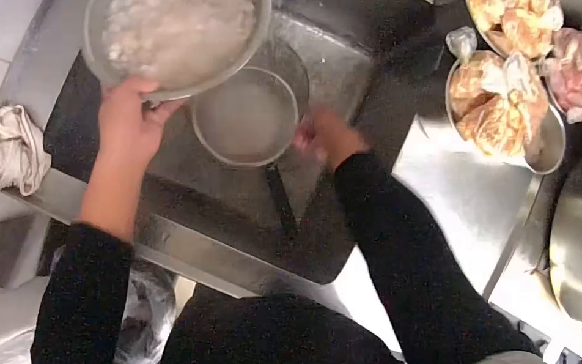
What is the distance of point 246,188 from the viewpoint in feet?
2.668

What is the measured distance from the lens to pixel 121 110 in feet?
1.276

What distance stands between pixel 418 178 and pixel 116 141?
1.453 feet

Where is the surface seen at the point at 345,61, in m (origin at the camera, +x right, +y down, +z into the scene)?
(0.134, -0.295, 0.882)

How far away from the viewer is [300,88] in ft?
2.631

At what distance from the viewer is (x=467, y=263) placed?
59.9cm

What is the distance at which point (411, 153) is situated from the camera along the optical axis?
0.579 meters

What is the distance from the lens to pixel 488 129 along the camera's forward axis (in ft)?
1.474

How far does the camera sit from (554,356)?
2.404 ft

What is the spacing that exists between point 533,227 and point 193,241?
604 millimetres

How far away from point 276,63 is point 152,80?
41.1 cm

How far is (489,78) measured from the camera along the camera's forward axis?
0.436 m

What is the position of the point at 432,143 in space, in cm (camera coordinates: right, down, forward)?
(23.0, -6.9, 58.7)

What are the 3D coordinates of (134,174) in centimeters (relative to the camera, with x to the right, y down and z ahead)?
(-17.1, -1.3, 39.4)

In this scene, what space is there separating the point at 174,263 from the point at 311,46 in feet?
2.026

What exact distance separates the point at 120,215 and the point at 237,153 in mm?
449

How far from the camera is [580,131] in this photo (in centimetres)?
59.2
